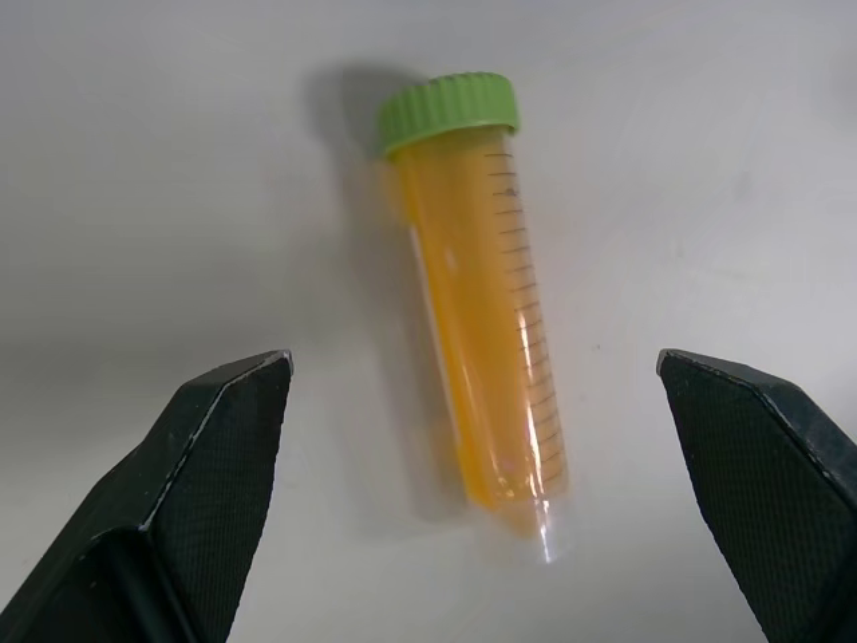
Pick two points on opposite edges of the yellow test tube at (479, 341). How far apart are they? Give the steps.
Actual span ≈ 12.5 cm
Edge pixels: (442, 76), (506, 534)
Span in the image = √((506 − 442)² + (534 − 76)²) = 462 px
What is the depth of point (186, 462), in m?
0.06
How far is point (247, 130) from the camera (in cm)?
13.3
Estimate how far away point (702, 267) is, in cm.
17.2
